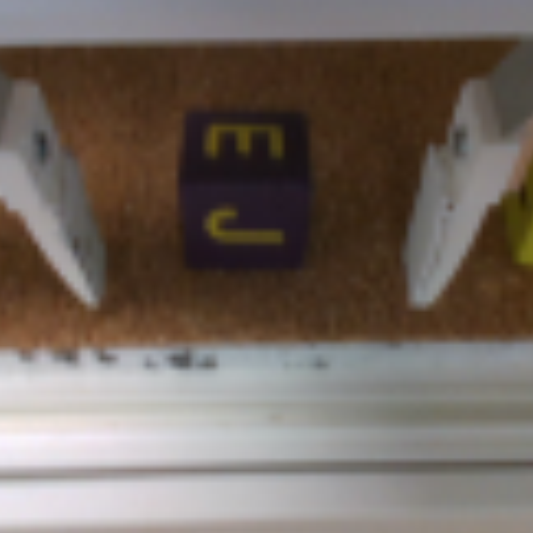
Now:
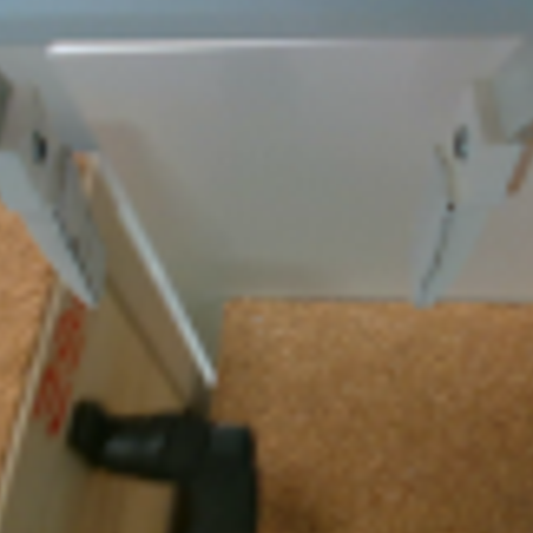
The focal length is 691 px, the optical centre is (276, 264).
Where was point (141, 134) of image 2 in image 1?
out of view
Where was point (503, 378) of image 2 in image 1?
out of view
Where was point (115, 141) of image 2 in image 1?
out of view
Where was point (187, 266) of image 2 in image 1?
out of view
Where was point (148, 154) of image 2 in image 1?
out of view
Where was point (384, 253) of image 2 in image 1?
out of view
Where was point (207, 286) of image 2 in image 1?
out of view
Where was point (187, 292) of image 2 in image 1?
out of view
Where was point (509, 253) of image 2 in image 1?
out of view
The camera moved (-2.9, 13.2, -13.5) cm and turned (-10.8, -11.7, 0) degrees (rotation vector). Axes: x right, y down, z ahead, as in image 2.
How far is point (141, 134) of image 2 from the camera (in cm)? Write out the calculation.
Match in image 1: out of view, so can't triangulate
Depth ≈ 37.8 cm
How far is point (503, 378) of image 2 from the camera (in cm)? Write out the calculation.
Match in image 1: out of view, so can't triangulate
Depth ≈ 46.5 cm
